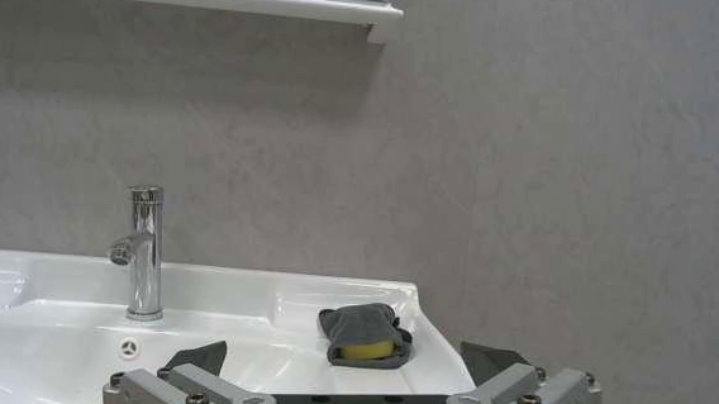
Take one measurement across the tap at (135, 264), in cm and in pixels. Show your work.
Actual size ≈ 18.9 cm
Endpoints: (135, 186), (135, 319)
Apparent size = 319 - 186 = 133 px
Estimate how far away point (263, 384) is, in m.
0.630
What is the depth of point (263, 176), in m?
0.766
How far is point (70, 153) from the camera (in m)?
0.751
